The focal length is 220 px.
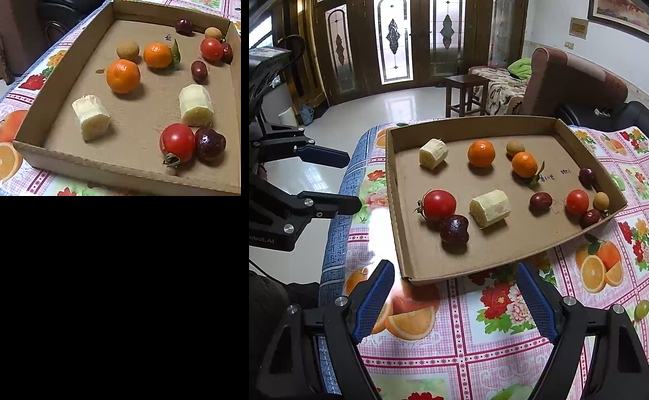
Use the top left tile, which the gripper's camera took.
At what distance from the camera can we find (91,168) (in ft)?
0.504

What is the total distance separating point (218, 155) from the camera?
0.575 ft

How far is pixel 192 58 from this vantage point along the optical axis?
0.296 metres

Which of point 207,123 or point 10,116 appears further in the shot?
point 10,116

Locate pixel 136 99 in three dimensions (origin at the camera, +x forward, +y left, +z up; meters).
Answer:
(0.241, -0.017, -0.002)

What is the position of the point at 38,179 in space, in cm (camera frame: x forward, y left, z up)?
(18.0, 7.4, -6.9)

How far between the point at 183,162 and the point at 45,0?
1.407 metres

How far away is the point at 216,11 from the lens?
0.431 meters

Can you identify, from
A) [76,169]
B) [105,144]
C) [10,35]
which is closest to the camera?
[76,169]

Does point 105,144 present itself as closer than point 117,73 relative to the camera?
Yes

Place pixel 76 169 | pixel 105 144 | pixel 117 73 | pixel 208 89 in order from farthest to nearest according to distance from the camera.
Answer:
pixel 208 89 > pixel 117 73 > pixel 105 144 > pixel 76 169

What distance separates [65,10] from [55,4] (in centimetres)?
7.9

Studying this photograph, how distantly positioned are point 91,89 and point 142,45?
0.367 feet

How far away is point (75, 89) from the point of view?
25.9cm

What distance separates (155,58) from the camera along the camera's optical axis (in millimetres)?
259

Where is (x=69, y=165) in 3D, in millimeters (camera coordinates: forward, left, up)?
(159, 38, -49)

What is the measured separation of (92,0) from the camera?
4.374ft

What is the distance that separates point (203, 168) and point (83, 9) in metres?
1.285

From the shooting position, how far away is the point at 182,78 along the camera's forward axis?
26.5cm

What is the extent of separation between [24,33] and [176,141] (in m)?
1.399

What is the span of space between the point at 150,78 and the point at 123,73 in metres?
0.052

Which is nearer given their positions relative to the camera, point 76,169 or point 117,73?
point 76,169

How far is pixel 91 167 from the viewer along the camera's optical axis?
0.153 m
